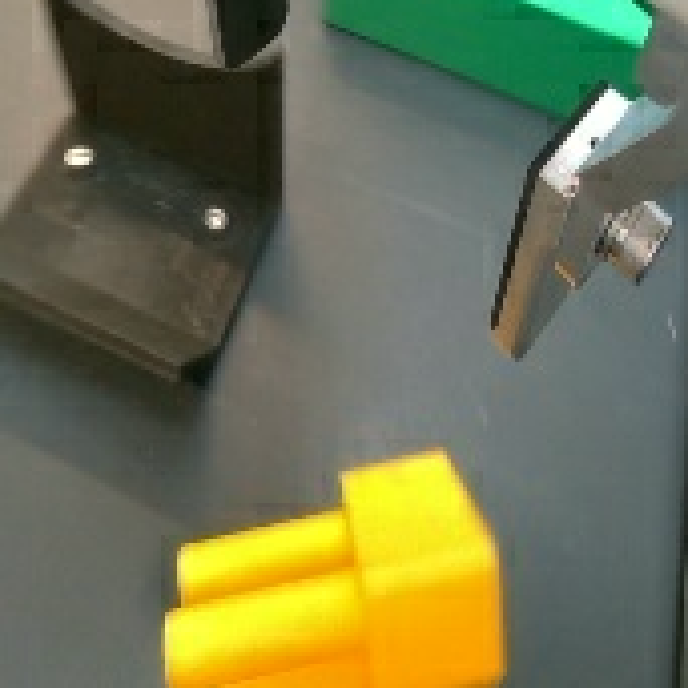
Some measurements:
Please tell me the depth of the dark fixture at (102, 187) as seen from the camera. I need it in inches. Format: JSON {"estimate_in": 12.0}
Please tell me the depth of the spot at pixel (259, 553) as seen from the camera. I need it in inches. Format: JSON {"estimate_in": 8.7}
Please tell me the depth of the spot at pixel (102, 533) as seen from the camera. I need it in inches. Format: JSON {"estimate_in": 9.8}
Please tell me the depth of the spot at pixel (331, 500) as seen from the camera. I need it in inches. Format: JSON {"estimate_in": 10.3}
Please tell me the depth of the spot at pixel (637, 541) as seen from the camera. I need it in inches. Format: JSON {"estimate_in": 10.4}
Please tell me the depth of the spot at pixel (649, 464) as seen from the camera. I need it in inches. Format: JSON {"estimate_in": 11.0}
